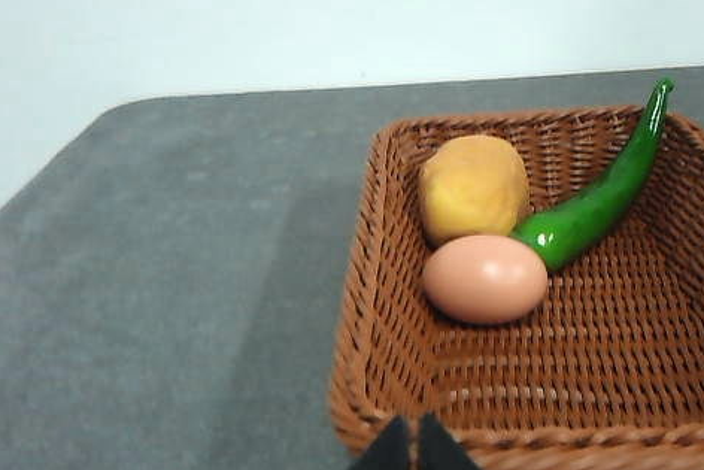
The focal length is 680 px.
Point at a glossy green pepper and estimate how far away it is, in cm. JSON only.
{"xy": [604, 194], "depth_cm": 38.1}
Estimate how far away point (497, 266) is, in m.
0.311
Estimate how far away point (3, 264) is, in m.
0.425
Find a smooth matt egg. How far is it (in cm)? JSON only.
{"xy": [486, 279], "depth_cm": 30.9}
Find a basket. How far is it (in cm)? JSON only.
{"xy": [701, 363], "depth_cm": 30.5}
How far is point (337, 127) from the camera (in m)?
0.615
